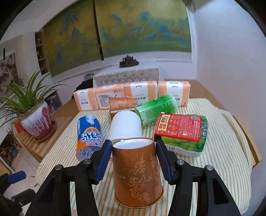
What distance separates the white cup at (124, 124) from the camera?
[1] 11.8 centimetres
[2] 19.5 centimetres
2
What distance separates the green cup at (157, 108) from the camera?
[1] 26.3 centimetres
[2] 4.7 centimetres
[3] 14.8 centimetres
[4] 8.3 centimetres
1
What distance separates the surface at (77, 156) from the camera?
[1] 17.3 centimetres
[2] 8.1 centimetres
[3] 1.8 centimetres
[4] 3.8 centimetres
1
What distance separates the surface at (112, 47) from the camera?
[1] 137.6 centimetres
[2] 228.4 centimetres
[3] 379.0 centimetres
1
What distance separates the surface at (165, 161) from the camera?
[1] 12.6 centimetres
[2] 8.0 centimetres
2
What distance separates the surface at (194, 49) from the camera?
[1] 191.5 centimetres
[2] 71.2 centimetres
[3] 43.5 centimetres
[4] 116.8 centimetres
4
